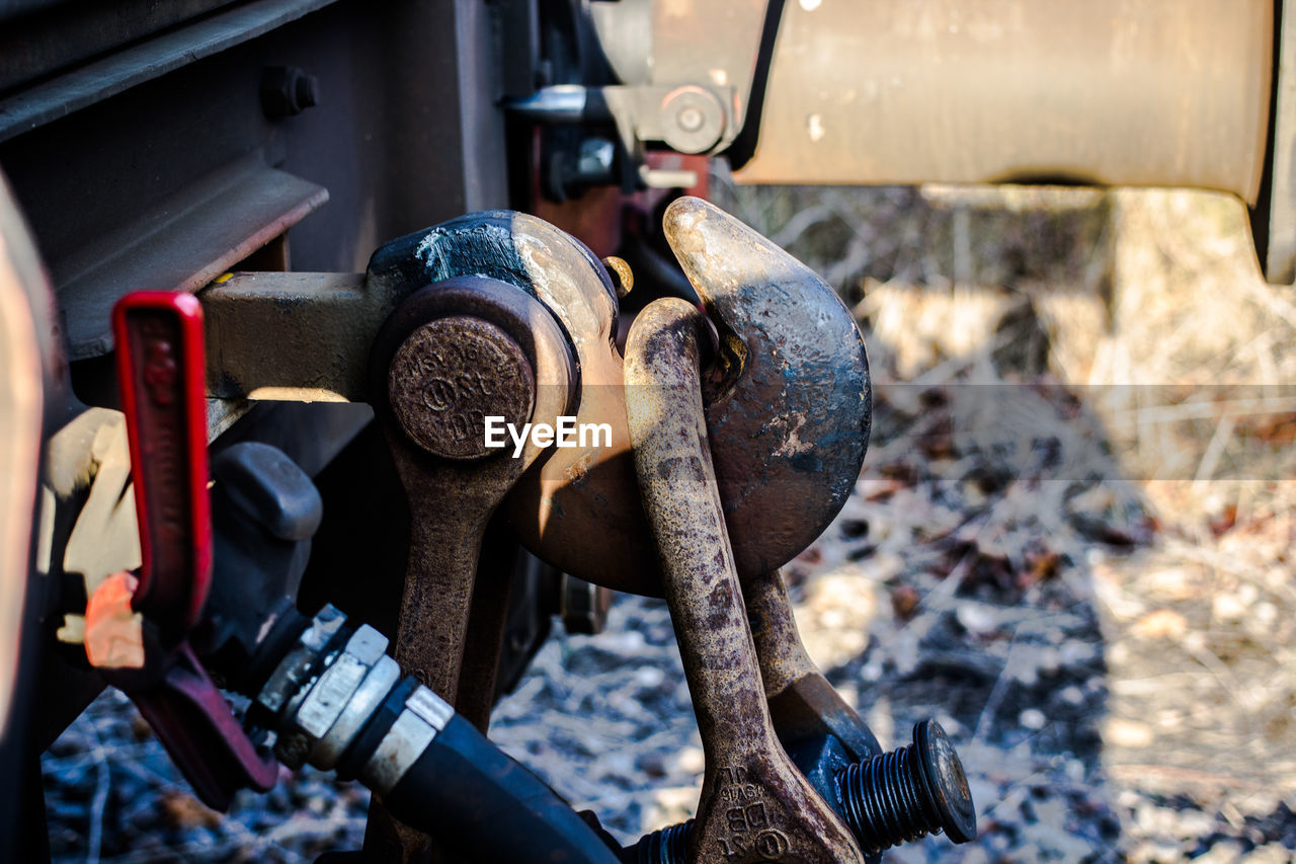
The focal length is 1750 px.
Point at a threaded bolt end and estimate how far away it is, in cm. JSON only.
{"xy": [907, 793], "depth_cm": 79.3}
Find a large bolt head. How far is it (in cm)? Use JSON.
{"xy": [459, 386], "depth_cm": 78.3}
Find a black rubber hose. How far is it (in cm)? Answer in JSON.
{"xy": [491, 806], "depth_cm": 72.7}
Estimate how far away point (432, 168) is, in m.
1.16
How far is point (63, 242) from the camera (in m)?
0.79
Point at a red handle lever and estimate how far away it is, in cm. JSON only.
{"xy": [176, 544], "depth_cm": 64.1}
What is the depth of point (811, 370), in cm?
81.9
